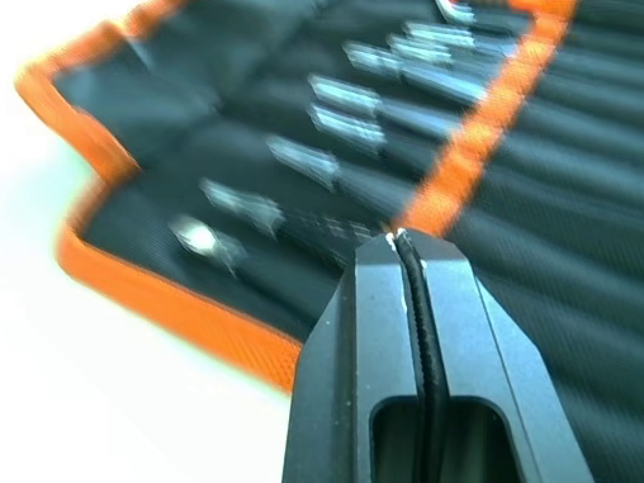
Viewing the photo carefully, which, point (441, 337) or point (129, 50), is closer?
point (441, 337)

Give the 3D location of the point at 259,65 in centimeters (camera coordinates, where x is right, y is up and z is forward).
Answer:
(-2.3, 6.5, 18.0)

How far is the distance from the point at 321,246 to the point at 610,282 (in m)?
0.068

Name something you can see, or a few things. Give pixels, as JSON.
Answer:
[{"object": "orange band", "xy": [477, 140]}]

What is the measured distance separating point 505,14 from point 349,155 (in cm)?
8.7

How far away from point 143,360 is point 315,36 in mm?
132

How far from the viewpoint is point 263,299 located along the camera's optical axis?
4.80 inches

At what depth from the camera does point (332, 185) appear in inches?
5.51

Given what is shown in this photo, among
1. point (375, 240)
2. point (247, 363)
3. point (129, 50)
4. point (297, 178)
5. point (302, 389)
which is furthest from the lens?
point (129, 50)

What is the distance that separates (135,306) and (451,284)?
89mm

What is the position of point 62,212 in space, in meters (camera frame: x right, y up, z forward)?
(-0.081, 0.009, 0.158)

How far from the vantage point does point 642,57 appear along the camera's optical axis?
0.488 feet

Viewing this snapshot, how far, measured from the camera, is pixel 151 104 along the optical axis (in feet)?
0.539

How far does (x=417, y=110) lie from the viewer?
0.151 m

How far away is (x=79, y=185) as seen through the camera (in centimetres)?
16.6

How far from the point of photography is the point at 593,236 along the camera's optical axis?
0.372 feet

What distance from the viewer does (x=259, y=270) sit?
0.127 metres

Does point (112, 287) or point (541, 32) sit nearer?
point (112, 287)
